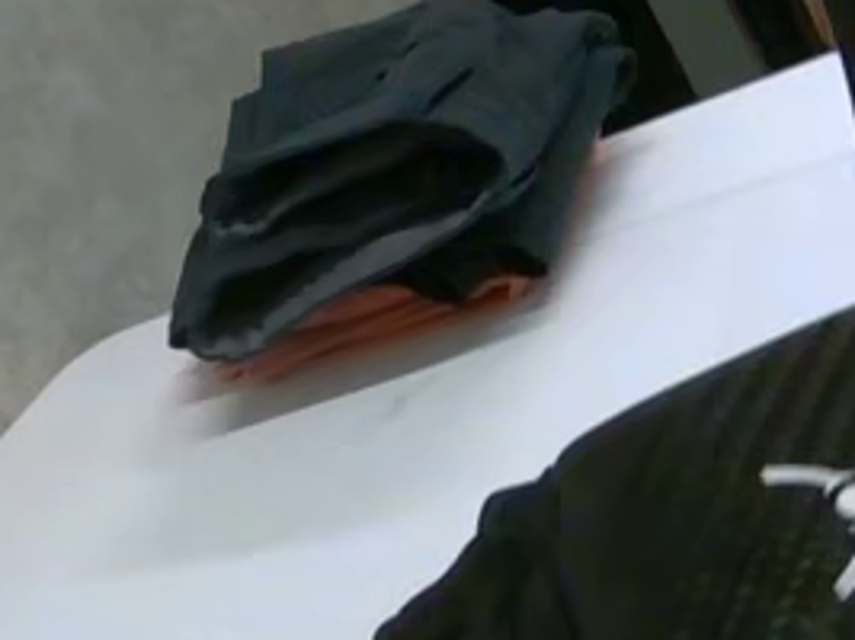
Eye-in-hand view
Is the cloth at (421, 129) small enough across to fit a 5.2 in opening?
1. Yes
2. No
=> 2
